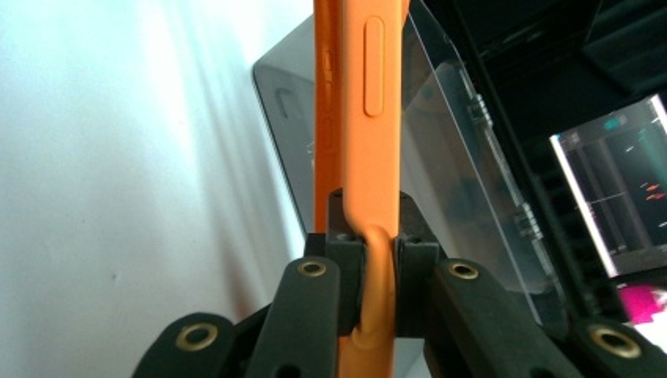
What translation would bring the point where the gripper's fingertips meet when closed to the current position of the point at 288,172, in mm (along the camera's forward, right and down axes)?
(86, -35, -16)

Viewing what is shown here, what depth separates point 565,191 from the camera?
1.37 meters

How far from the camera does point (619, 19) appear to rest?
1.59 meters

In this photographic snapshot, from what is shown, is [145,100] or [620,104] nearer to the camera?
[145,100]

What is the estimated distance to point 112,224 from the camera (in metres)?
0.12

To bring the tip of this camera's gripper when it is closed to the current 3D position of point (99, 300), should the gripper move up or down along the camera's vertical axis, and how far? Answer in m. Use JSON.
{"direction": "down", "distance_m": 0.028}

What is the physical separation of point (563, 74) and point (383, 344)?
1858 millimetres

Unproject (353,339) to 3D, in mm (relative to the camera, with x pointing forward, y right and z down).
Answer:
(77, 5, 34)

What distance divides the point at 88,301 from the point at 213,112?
0.10 metres

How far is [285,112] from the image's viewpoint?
8.68 inches

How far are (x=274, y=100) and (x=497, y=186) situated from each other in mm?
206

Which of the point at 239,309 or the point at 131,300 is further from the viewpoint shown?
the point at 239,309

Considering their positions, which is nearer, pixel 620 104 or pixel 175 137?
pixel 175 137

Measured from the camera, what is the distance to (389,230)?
0.08 m

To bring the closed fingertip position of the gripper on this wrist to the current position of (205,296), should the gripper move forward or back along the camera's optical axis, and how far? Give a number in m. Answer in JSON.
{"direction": "forward", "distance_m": 0.020}

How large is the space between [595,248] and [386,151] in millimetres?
1660

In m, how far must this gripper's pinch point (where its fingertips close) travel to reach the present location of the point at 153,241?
0.08

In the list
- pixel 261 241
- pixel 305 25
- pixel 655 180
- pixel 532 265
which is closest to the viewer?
pixel 261 241

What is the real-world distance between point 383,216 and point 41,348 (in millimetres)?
97

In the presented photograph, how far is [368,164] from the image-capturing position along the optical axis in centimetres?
7.7

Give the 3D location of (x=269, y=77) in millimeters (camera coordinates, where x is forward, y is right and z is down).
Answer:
(220, -41, -71)

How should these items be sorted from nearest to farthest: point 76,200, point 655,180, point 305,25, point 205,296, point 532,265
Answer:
point 76,200 < point 205,296 < point 305,25 < point 532,265 < point 655,180

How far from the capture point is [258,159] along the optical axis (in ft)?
0.61

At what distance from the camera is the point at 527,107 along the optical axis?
1522mm

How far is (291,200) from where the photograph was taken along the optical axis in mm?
198

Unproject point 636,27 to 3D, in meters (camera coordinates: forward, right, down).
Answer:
(1.563, 1.390, -0.740)

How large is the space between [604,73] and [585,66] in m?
0.11
